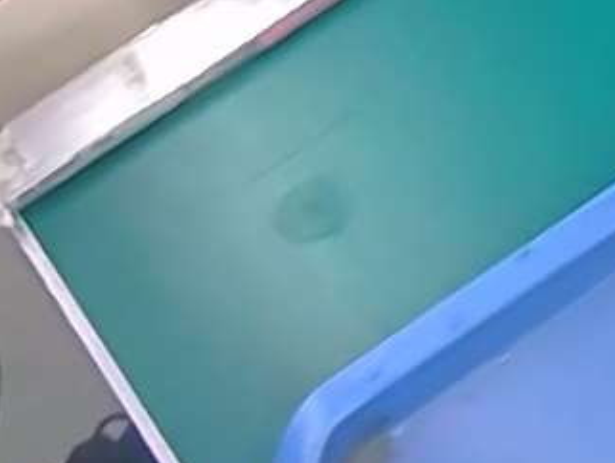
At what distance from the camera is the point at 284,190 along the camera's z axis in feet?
1.66

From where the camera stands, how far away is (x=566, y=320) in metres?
0.47

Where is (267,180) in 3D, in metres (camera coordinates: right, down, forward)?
(-0.017, -0.023, 0.507)

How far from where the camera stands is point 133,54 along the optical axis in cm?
50.3

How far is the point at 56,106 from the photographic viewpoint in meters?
0.51

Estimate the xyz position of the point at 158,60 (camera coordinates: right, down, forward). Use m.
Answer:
(-0.065, -0.075, 0.504)

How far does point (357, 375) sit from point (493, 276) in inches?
2.65

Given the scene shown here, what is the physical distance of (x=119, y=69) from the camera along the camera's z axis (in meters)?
0.50

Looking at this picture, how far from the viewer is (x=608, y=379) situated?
0.46 m

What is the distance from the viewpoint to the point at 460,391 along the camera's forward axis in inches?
18.60

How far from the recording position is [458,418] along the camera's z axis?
0.47m

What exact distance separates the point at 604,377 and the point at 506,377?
1.61 inches

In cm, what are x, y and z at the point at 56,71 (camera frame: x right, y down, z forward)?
(-11.1, -7.1, 52.0)

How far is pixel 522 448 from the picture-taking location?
465mm
